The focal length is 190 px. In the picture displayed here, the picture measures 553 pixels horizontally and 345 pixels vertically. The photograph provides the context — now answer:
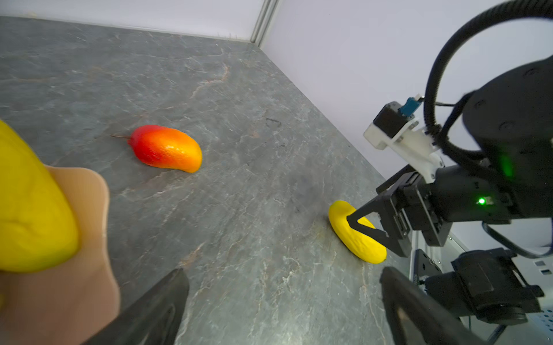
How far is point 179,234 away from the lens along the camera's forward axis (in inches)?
8.83

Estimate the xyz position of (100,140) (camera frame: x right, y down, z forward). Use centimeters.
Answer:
(-22.0, -3.4, 23.8)

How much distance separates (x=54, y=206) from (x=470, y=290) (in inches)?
19.72

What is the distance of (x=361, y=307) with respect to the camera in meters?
0.292

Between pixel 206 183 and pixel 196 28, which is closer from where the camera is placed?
pixel 206 183

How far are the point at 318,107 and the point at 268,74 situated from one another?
0.188 metres

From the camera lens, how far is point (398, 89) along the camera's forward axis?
51.1 centimetres

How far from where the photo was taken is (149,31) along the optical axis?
40.6cm

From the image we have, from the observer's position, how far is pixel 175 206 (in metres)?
0.239

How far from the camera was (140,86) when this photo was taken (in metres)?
0.315

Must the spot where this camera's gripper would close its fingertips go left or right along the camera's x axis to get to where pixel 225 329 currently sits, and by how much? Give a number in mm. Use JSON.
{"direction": "left", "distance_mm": 54}

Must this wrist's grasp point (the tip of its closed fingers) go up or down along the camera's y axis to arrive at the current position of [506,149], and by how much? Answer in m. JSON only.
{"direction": "up", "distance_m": 0.063}

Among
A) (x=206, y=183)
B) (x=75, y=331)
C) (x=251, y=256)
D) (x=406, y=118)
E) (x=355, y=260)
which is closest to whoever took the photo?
(x=75, y=331)

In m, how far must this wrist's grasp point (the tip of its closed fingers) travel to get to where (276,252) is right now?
0.186

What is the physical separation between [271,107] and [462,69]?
0.453 meters

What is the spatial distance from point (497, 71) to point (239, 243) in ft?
2.058

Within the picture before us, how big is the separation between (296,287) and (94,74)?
40.6 centimetres

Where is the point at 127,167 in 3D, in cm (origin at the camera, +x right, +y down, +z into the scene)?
(-18.6, -0.3, 23.7)

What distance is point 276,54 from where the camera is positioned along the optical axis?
2.191ft

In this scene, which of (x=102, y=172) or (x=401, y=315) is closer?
(x=401, y=315)

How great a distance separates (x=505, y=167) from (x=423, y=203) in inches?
2.75

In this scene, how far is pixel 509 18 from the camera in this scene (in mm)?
117

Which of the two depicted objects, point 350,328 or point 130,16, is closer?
point 350,328

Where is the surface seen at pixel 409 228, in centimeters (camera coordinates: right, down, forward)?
(14.0, 5.9, 20.8)

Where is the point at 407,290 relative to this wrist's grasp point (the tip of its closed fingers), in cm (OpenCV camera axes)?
(5.1, -0.7, -1.8)

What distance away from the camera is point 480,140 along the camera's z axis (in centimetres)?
13.4

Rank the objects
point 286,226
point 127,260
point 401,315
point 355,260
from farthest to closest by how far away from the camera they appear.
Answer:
point 355,260
point 286,226
point 127,260
point 401,315
